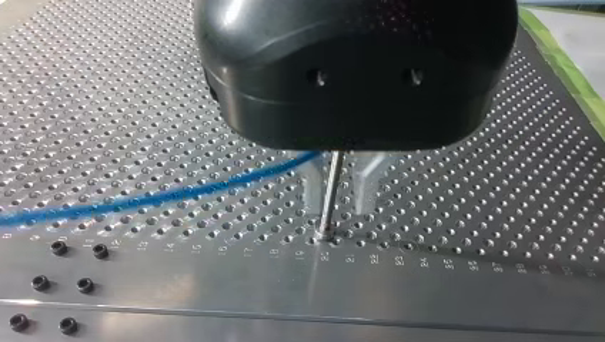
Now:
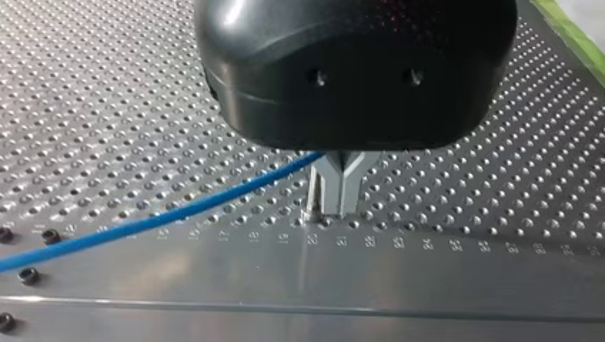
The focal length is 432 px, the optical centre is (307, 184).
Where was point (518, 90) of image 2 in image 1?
[509, 118]
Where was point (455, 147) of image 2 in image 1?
[450, 173]
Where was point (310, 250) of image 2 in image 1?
[323, 266]
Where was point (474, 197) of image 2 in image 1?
[466, 220]
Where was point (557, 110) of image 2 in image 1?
[543, 139]
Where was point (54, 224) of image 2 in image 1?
[102, 238]
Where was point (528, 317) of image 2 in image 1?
[508, 328]
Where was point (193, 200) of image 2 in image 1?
[220, 219]
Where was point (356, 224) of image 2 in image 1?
[362, 243]
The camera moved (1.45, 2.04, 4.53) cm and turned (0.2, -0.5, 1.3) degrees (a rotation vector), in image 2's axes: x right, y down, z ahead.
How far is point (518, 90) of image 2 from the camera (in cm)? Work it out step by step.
Same point in image 1: (509, 118)
Lens distortion: small
With the camera's turn undone = (509, 118) rotated by (-0.2, 0.5, -1.3) degrees = (512, 115)
Parallax in y = 115 - 90 = 25 px
Pixels from centre = 115 - 184 = -69 px
Depth = (focal length × move down - pixels from centre × move ahead) / parallax = (432 × 2.04 - (-69) × 4.53) / 25 = (881.28 - (-312.57)) / 25 = 1193.85 / 25 = 47.8 cm
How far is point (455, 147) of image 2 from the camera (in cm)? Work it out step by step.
Same point in image 1: (450, 173)
Lens distortion: small
With the camera's turn undone = (450, 173) rotated by (-0.2, 0.5, -1.3) degrees = (454, 171)
Parallax in y = 171 - 147 = 24 px
Pixels from centre = 171 - 184 = -13 px
Depth = (focal length × move down - pixels from centre × move ahead) / parallax = (432 × 2.04 - (-13) × 4.53) / 24 = (881.28 - (-58.89)) / 24 = 940.17 / 24 = 39.2 cm
